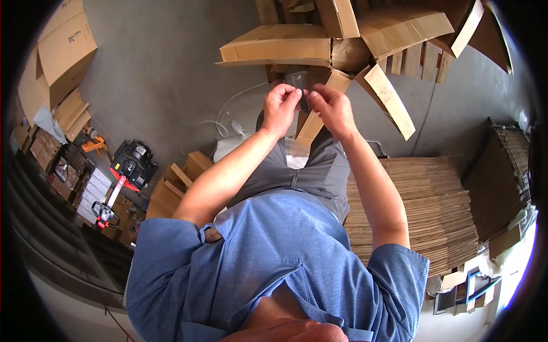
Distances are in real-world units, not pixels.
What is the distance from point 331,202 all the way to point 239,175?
31.4 cm

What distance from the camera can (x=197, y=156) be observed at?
154.7 centimetres

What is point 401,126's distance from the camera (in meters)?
0.45

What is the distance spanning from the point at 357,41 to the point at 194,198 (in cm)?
53.2

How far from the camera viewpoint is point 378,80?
36.3 centimetres

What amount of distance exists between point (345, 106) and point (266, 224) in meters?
0.28

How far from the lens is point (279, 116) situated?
36.1 cm

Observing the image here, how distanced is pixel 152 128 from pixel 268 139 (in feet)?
6.13

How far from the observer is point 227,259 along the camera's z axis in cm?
20.9

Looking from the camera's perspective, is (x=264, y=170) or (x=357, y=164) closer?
(x=357, y=164)

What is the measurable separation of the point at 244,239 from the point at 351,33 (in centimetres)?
49.2

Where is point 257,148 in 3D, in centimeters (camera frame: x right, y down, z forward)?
(-3.6, -4.1, 37.2)

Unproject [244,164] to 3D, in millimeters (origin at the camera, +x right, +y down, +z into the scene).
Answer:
(-63, -7, 373)

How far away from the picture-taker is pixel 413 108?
848 mm

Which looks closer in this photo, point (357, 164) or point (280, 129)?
point (357, 164)

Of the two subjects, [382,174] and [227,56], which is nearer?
[382,174]

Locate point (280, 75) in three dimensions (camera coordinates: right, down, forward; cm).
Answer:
(3.6, -53.4, 92.7)

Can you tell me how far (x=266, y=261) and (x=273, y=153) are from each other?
475mm

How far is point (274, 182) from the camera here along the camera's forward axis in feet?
1.83

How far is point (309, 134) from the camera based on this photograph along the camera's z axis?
1.907ft

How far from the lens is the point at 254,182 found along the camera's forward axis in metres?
0.56

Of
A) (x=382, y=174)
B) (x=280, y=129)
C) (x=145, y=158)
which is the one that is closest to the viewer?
(x=382, y=174)

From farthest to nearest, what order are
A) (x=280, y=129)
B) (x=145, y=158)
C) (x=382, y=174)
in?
(x=145, y=158)
(x=280, y=129)
(x=382, y=174)
